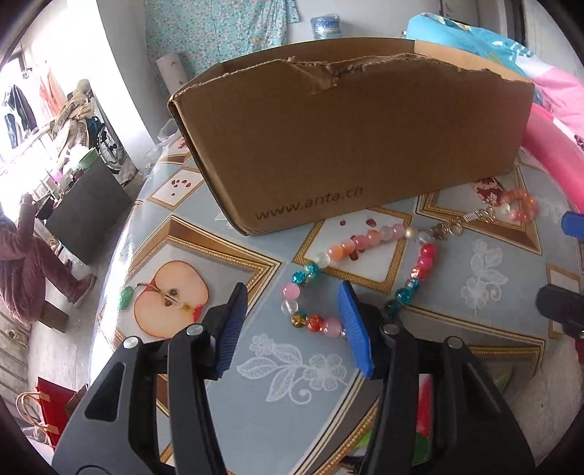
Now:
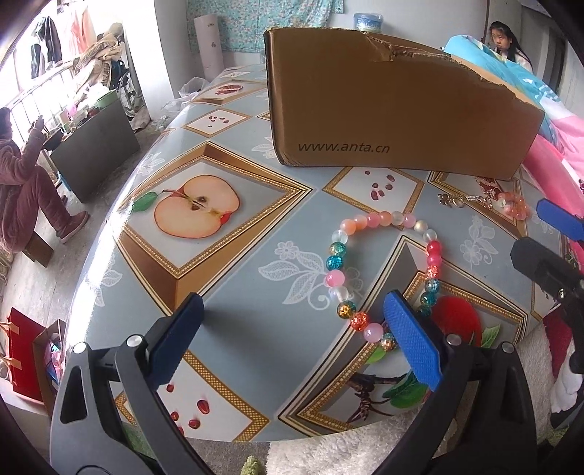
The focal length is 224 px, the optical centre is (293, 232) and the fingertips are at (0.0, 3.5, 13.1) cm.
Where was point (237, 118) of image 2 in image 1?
[198, 179]
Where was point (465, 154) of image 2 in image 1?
[456, 162]
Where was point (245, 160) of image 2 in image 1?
[209, 235]
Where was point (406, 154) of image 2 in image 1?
[384, 188]
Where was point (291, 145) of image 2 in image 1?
[247, 217]
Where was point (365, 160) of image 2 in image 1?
[338, 208]
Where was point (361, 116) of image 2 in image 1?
[318, 161]
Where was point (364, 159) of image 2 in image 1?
[336, 208]
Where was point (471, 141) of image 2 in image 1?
[461, 145]
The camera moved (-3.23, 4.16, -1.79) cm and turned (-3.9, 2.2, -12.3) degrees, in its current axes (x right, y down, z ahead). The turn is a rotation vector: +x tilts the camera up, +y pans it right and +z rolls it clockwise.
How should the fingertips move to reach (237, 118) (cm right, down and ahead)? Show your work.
Same point in image 1: (198, 179)
Lens distortion: large, but it has little effect on this depth
Without the rotation = (198, 179) rotated by (3.9, -2.2, 12.3) degrees = (201, 141)
Disparity in x = 201 - 237 = -36 px
Pixels from centre = 201 - 293 = -92 px
Depth = (focal length * move right - pixels from centre * move ahead) / disparity = (224 * (-3.23) - (-92) * (-1.79)) / (-36) = (-723.52 - 164.68) / (-36) = -888.2 / (-36) = 24.7 cm
Right of the camera ≈ -7.0 cm
Down from the camera ≈ -14.1 cm
Offset = (right, down, depth) - fingertips = (-7.0, -14.1, 24.7) - (0.0, 3.5, 13.1) = (-7.0, -17.6, 11.6) cm
Between the fingers? no
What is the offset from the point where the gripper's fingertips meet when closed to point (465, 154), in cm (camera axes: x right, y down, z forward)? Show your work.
Same point in image 1: (456, 162)
Lens distortion: too large to triangulate
Depth ≈ 16.6 cm
Right of the camera ≈ 17.3 cm
Down from the camera ≈ -7.8 cm
Offset = (right, down, depth) - fingertips = (17.3, -7.8, 16.6) - (0.0, 3.5, 13.1) = (17.3, -11.3, 3.5) cm
Between the fingers? no
